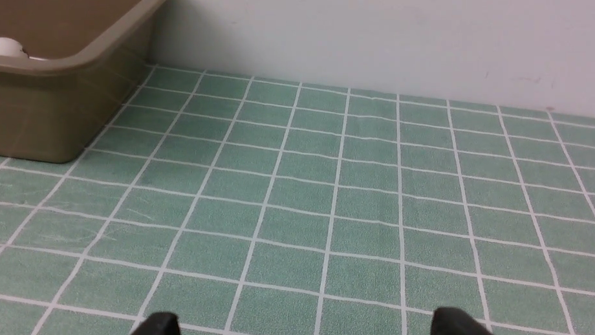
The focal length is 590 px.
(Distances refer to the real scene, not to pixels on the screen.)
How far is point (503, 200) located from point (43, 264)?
0.331 m

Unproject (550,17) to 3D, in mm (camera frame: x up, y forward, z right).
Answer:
(136, 549, 230)

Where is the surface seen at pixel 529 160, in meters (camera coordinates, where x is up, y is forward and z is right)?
(0.006, 0.511, 0.199)

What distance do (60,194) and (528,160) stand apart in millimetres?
381

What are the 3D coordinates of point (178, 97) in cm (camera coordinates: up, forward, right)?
(6.6, 55.9, -11.3)

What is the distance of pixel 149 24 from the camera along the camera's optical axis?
0.551m

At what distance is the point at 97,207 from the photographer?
402mm

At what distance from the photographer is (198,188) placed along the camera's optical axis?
17.07 inches

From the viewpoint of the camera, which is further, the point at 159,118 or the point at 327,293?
the point at 159,118

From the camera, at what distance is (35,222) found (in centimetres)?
38.3

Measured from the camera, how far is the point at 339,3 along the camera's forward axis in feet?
1.856

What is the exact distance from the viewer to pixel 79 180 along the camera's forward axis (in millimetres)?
429

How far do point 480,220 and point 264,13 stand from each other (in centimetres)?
29.3

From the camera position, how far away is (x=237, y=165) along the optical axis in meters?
0.465

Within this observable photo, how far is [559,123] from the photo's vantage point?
580mm

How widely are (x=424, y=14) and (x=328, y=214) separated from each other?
246 mm

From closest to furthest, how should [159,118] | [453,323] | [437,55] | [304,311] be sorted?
[453,323]
[304,311]
[159,118]
[437,55]

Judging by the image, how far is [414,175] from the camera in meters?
0.476

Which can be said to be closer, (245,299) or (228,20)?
(245,299)

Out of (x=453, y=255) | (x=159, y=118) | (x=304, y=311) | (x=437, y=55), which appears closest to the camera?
(x=304, y=311)

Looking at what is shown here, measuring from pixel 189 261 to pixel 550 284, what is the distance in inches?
9.08

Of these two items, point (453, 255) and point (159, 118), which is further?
point (159, 118)

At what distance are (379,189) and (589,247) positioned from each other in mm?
151
